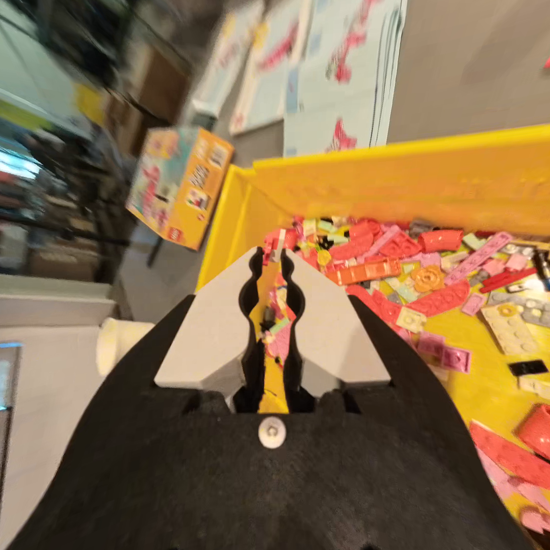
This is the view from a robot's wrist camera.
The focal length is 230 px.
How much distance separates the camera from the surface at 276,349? roughly 278 mm
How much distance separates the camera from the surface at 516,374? roughly 151 mm
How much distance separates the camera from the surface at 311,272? roughly 111 mm
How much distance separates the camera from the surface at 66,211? roughly 3567 mm
